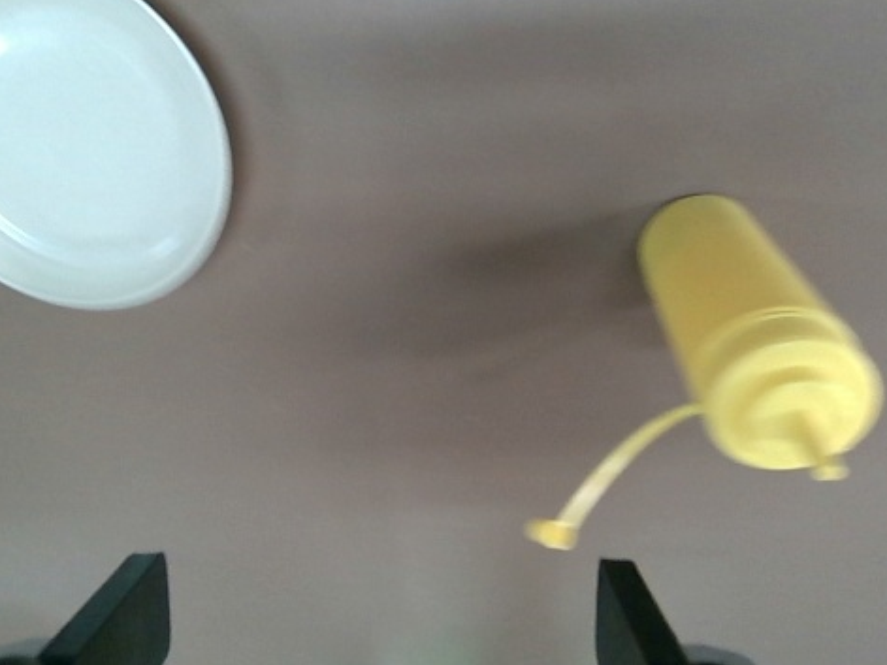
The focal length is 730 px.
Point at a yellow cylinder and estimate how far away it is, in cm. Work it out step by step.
Pixel: (782, 379)
Opposite edges: (689, 383), (819, 297)
Size in the image = √((819 - 689)² + (383 - 297)²) = 156 px
Real size ≈ 6.1 cm
Distance = focal length · real size / size in the image = 730 · 6.1 / 156 = 28.5 cm
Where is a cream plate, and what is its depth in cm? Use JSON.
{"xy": [49, 125], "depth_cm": 41.4}
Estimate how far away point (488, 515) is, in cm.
53.0
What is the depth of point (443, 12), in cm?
37.5
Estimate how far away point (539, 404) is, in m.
0.482
